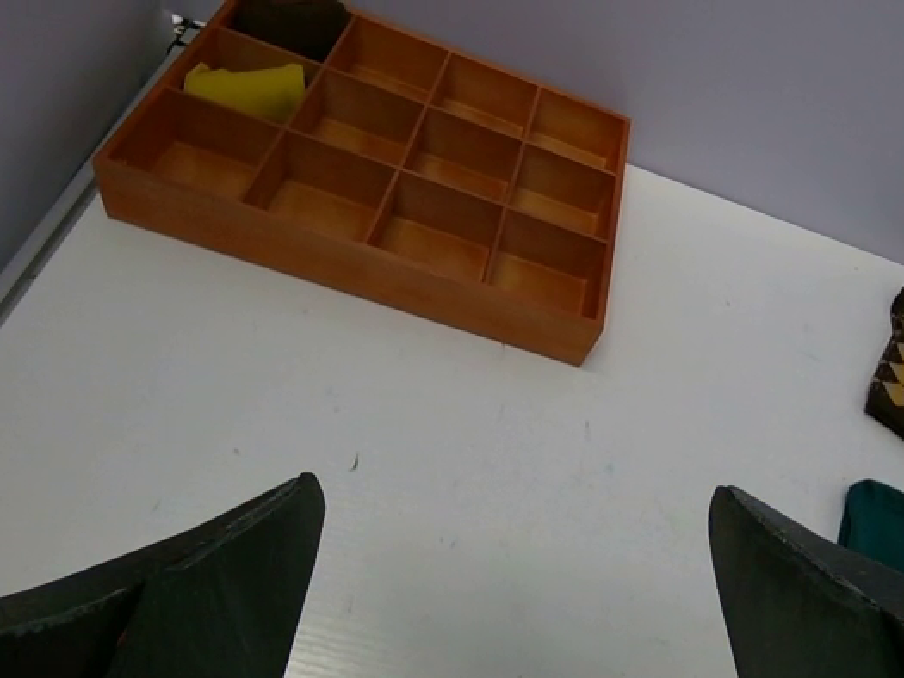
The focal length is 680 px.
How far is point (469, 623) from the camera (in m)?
0.397
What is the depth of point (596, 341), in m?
0.536
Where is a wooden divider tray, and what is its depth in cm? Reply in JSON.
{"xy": [443, 188], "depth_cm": 50.3}
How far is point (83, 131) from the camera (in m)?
0.508
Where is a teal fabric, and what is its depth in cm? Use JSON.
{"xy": [891, 525], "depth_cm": 52.3}
